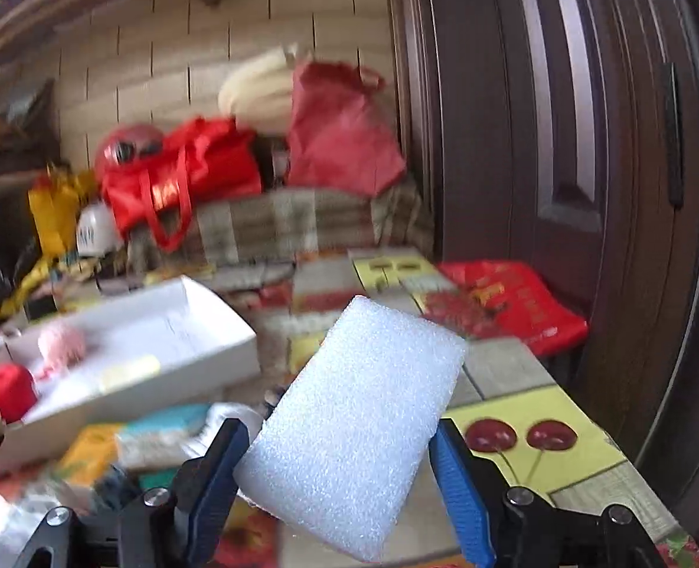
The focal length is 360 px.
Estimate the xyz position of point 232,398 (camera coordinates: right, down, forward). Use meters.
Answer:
(-0.102, 0.099, 0.296)

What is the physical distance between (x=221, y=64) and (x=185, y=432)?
1.19 m

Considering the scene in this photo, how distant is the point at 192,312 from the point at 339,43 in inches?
39.13

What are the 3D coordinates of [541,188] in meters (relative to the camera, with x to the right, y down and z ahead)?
(0.401, -0.213, 0.678)

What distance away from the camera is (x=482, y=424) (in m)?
0.24

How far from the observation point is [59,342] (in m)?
0.33

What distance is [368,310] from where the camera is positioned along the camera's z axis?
139 mm

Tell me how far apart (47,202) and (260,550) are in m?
1.12

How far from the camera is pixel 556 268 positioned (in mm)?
650

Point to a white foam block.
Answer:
(355,433)

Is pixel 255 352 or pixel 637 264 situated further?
pixel 637 264

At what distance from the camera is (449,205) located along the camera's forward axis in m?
0.80

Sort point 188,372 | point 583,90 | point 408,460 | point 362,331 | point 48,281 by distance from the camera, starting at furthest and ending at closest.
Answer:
point 48,281, point 583,90, point 188,372, point 362,331, point 408,460

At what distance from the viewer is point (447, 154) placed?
766 millimetres

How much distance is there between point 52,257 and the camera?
861 millimetres

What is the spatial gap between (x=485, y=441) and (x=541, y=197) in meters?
0.63

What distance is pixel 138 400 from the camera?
0.25 metres

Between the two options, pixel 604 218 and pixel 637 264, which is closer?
pixel 637 264
